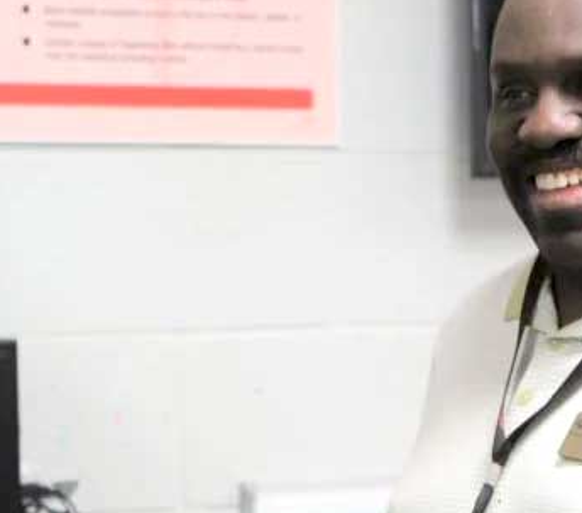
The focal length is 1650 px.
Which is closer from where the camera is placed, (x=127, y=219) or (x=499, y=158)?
(x=499, y=158)

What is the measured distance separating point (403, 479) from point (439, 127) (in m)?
0.94

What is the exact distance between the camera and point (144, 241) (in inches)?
97.5

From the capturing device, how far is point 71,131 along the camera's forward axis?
2.44 meters

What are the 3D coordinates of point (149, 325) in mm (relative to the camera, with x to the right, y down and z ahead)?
(-213, 105, 2476)

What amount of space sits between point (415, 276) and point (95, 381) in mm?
538

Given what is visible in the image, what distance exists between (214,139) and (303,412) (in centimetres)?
44

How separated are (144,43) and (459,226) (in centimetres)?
58

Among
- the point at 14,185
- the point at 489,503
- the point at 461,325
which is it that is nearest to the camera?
the point at 489,503

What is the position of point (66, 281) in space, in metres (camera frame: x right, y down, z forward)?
(-0.33, 0.04, 2.44)

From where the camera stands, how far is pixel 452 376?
188cm

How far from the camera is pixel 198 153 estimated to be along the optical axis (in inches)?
98.6

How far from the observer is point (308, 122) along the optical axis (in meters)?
2.56

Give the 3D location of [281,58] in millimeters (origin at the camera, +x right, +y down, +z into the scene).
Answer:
(-14, -304, 2551)

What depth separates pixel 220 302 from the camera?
2.51 metres

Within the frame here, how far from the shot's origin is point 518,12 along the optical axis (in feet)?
5.74

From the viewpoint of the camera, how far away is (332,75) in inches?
102

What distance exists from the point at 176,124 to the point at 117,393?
41 centimetres

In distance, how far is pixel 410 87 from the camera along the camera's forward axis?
262cm

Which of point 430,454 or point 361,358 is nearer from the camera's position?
point 430,454

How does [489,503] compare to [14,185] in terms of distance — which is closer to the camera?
[489,503]

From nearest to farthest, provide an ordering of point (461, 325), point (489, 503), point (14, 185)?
point (489, 503)
point (461, 325)
point (14, 185)

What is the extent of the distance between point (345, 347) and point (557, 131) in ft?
3.08
